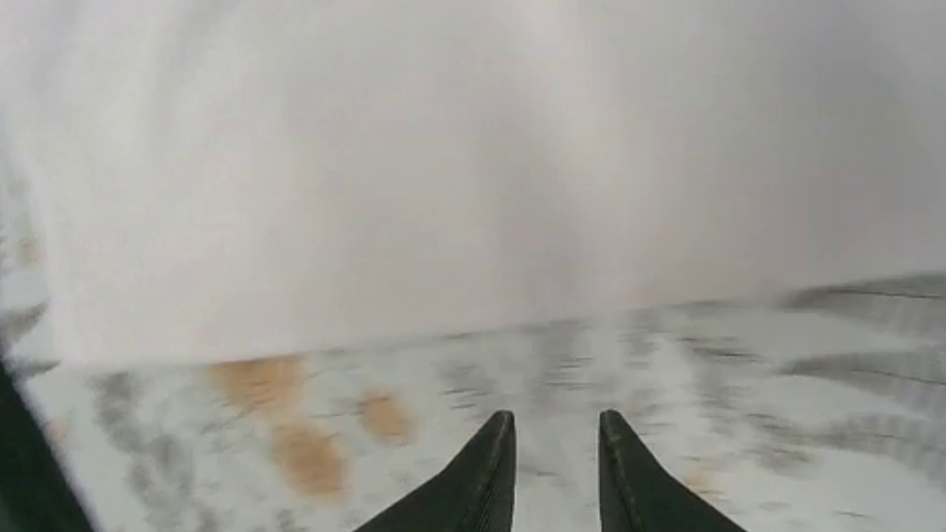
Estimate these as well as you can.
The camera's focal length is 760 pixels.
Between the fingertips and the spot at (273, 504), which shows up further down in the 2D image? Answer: the spot at (273, 504)
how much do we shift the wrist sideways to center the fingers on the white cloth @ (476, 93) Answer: 2.2cm to the left
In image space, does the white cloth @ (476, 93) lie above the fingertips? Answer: yes
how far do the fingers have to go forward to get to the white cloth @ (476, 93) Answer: around 9.9cm
